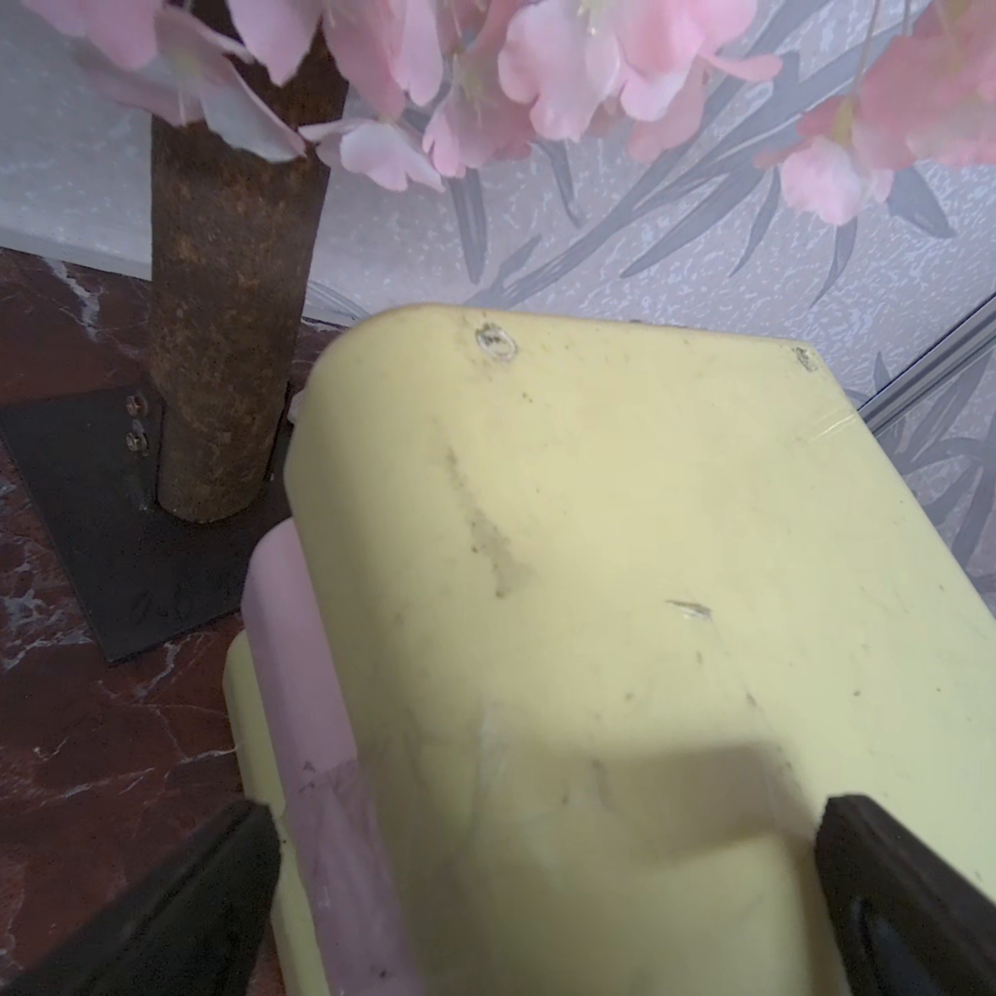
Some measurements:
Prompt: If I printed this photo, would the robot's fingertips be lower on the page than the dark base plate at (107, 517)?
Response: Yes.

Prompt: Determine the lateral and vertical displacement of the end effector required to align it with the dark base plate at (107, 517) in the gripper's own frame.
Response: Left 8.5 inches, then down 1.7 inches.

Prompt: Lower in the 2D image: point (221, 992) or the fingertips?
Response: Point (221, 992).

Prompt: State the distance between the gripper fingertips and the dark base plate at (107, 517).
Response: 11.3 inches.

